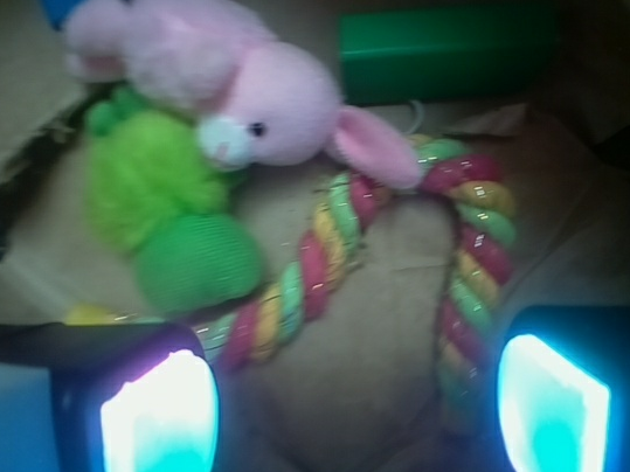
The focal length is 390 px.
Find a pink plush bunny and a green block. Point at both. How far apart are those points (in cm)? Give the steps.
Pink plush bunny: pixel (194, 50), depth ≈ 8.9 cm
Green block: pixel (477, 50), depth ≈ 10.1 cm
Offset in the image plane ≈ 7.1 cm
Depth offset = 10.1 - 8.9 = 1.2 cm
Straight-line distance = √(offset in the image plane² + depth offset²) = √(7.1² + 1.2²) = 7.2 cm
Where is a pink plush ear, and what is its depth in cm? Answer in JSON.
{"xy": [368, 144], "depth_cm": 10.3}
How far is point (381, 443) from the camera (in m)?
0.132
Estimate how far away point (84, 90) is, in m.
0.114
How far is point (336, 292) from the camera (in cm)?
13.1
